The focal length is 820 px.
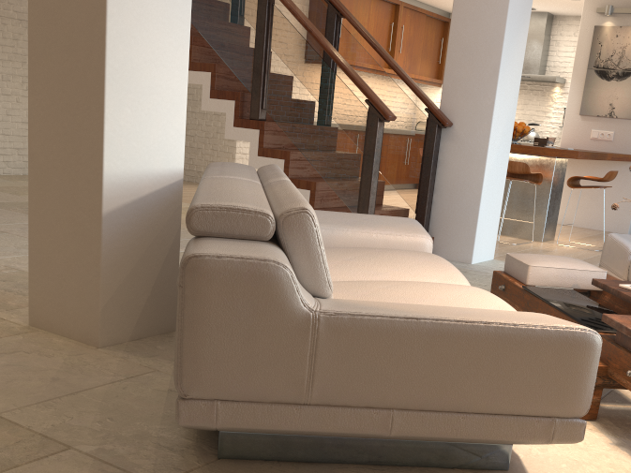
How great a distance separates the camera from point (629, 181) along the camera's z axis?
9709 millimetres

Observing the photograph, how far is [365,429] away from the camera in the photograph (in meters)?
2.09

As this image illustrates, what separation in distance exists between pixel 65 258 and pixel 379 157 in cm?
285

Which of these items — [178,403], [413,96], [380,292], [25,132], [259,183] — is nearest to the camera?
[178,403]

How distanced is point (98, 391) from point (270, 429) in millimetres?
972

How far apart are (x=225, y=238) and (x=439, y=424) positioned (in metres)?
0.76

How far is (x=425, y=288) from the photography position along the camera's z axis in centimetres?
290

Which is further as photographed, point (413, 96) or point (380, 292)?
point (413, 96)

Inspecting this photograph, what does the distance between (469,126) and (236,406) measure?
4669 mm

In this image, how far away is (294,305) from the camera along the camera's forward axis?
2.03 metres

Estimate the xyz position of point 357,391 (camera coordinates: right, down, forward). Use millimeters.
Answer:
(109, 398, 2072)

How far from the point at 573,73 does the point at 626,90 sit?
68 cm

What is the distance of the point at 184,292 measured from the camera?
6.58ft

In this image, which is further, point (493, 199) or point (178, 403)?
point (493, 199)

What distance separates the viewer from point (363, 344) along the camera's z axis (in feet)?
6.74

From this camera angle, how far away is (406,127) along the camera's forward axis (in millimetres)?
6572

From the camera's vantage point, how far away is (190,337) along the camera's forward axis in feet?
6.61

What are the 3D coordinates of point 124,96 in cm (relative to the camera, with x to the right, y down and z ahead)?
(-73, -53, 324)

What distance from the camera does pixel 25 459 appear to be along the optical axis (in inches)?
87.2

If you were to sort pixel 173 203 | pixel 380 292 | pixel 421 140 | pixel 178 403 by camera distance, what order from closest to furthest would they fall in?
pixel 178 403, pixel 380 292, pixel 173 203, pixel 421 140

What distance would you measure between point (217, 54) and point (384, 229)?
3.25m

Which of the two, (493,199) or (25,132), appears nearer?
(493,199)

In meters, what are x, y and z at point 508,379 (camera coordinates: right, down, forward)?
(0.51, 0.38, 2.11)
